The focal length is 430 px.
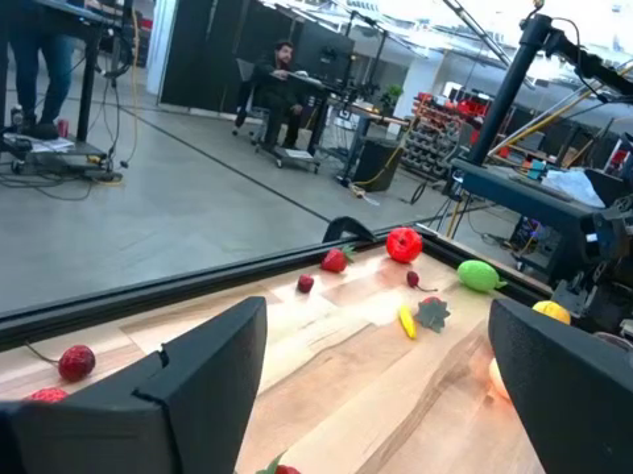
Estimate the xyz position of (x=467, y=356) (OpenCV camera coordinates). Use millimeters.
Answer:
(178, 141, 491)

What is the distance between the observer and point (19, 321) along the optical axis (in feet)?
1.125

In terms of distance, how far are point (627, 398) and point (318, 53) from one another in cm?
446.8

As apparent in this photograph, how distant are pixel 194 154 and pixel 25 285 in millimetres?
2048

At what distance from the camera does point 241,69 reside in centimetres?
426.3

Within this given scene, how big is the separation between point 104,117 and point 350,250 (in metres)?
3.750

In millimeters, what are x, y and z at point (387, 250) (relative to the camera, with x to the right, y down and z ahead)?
(123, 24, 736)

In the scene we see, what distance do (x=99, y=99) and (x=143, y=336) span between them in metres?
4.363

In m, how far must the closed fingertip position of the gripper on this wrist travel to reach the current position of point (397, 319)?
0.431

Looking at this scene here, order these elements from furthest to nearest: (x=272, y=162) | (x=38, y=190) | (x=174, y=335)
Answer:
(x=272, y=162), (x=38, y=190), (x=174, y=335)

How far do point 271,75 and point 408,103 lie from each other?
1481mm

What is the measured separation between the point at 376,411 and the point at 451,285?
14.00 inches

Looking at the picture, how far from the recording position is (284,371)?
391 mm

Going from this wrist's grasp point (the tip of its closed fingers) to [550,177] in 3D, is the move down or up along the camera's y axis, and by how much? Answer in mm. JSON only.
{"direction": "up", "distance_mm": 191}

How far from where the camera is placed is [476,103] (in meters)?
4.018

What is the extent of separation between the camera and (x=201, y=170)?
320.6cm

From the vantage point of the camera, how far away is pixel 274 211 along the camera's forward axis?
2812mm

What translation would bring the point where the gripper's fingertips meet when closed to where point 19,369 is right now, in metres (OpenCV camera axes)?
(-0.231, 0.076, 0.209)

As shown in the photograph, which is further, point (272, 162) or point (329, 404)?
point (272, 162)

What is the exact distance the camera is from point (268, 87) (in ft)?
13.436

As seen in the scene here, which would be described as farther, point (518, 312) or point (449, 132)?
point (449, 132)

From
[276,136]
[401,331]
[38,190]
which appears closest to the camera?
[401,331]

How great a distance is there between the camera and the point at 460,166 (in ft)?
3.678

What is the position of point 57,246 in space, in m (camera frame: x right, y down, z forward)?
(-1.122, 0.043, 1.909)

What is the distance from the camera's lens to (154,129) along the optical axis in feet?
12.692

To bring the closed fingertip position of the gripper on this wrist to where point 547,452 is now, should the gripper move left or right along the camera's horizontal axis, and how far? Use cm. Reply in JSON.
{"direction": "right", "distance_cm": 2.8}

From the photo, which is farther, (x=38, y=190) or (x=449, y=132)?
(x=449, y=132)
